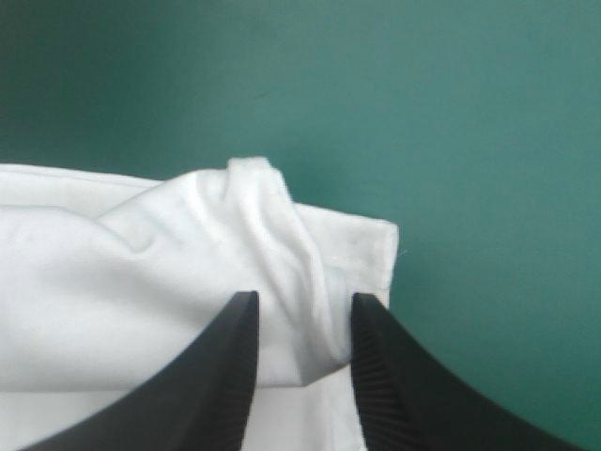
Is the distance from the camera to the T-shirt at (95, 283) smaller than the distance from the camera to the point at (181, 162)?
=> yep
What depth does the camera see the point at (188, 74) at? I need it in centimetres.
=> 17.1
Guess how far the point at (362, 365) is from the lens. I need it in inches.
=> 4.1
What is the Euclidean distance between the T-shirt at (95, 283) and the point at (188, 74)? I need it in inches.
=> 3.3
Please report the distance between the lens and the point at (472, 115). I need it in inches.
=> 6.7
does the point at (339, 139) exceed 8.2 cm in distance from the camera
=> yep
